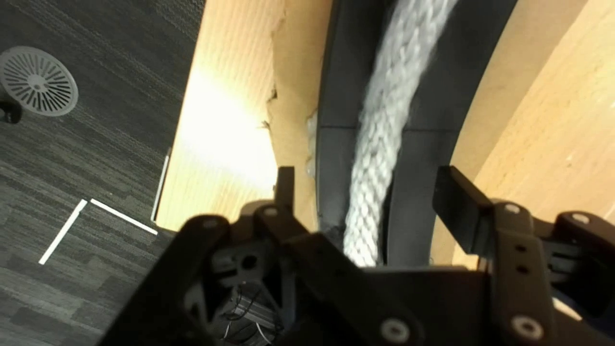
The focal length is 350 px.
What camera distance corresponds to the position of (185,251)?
0.098 m

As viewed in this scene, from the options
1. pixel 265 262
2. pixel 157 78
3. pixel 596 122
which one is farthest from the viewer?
pixel 157 78

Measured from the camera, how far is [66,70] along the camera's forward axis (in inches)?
42.77

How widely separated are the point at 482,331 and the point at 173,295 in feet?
0.227

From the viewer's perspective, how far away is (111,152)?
1218 mm

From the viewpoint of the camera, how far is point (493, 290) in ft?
0.256

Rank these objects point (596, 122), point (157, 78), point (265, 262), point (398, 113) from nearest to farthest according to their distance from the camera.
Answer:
point (265, 262) → point (398, 113) → point (596, 122) → point (157, 78)

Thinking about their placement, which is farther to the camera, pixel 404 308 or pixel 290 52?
pixel 290 52

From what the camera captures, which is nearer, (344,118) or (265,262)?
(265,262)

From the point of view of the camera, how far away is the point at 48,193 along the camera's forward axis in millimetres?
1277

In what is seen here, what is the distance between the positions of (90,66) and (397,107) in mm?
1207

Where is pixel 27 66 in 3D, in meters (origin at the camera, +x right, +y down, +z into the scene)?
(-0.858, -0.331, 1.077)

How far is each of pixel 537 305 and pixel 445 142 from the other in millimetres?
119

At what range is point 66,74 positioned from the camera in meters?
1.092

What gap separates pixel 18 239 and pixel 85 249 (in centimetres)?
24.3

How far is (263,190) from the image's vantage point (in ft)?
0.869

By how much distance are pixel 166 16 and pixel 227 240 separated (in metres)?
1.117

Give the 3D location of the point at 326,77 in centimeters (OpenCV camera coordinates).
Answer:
(0.8, -4.5, 16.5)

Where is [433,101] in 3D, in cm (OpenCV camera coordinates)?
(6.0, -3.5, 17.0)

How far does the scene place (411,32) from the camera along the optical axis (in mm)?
150

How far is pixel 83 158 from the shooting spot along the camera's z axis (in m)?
1.224

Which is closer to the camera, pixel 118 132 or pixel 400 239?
pixel 400 239

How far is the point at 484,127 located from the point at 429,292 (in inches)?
7.53
